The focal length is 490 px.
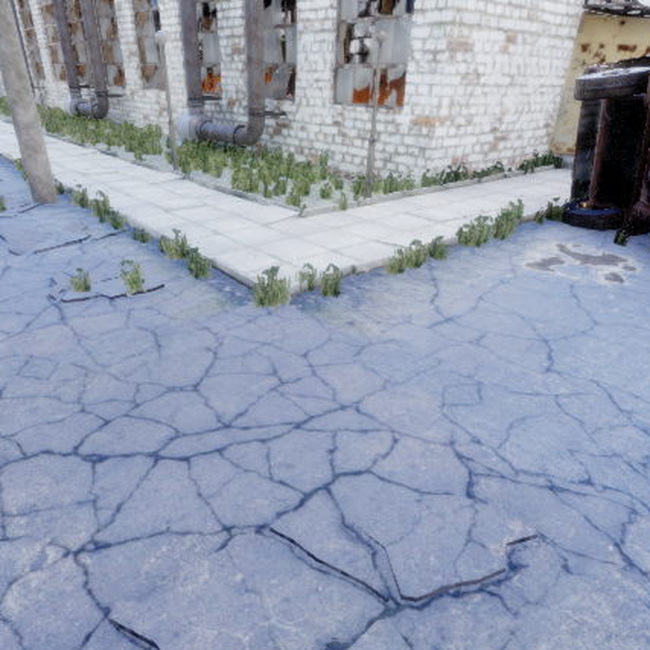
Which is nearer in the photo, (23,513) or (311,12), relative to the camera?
(23,513)

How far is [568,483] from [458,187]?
37.4 ft

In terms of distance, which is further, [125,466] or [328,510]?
[125,466]

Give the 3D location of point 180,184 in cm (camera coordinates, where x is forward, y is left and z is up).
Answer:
(1307, 384, 363)

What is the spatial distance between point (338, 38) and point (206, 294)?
11544 mm

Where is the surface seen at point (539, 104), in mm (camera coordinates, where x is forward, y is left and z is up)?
(16076, -6618, 6750)

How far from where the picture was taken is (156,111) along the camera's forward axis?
23.8 metres

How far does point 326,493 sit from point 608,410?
9.36 feet

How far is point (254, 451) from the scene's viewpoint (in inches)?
149

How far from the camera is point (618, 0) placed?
1705 cm

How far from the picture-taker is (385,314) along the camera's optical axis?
622cm

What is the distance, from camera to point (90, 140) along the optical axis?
19336 mm

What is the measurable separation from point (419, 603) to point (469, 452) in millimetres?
1467

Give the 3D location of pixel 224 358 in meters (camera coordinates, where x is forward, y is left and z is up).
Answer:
(5.07, 1.06, -0.37)

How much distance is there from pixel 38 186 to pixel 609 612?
39.3 feet

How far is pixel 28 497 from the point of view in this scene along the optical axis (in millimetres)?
3237

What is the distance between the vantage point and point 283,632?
245 cm

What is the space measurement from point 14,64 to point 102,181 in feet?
12.1

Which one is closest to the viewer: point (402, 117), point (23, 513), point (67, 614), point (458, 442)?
point (67, 614)

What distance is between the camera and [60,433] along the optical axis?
387cm

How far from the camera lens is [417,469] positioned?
369cm

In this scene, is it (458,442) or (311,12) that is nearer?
(458,442)

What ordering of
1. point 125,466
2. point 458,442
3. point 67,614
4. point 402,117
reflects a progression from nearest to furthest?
point 67,614, point 125,466, point 458,442, point 402,117
